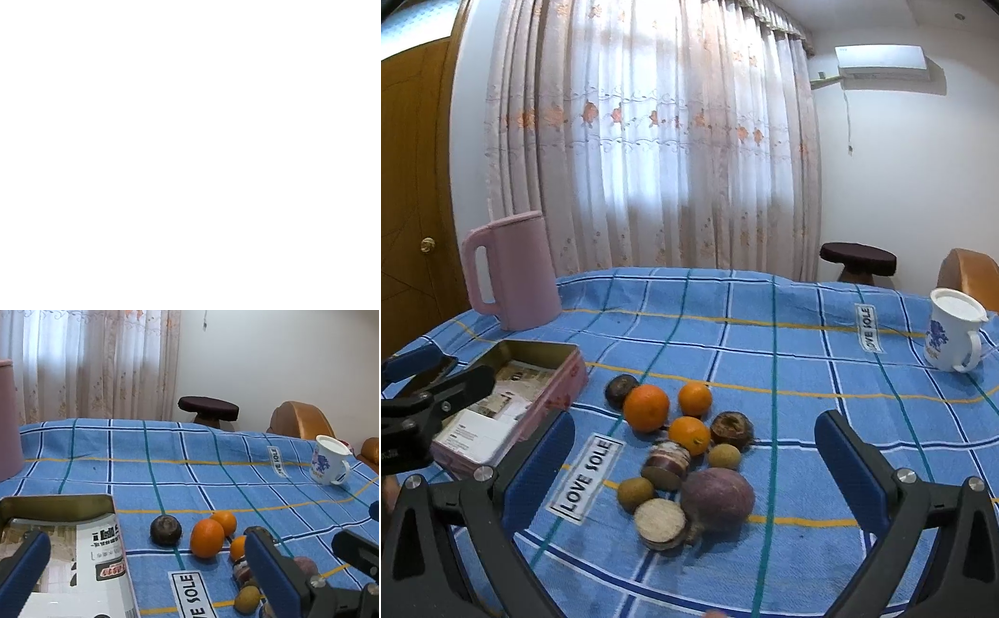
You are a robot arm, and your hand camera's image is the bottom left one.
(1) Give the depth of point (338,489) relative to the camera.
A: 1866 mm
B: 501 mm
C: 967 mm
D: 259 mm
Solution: B: 501 mm
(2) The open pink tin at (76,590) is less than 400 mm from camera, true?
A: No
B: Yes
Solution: B: Yes
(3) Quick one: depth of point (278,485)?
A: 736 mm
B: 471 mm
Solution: B: 471 mm
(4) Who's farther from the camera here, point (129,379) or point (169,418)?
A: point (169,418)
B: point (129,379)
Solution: A: point (169,418)
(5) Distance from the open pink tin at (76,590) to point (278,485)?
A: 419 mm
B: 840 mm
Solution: A: 419 mm
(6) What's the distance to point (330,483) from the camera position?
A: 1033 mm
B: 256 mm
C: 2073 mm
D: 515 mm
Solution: D: 515 mm
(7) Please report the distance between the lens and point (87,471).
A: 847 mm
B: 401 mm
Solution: B: 401 mm
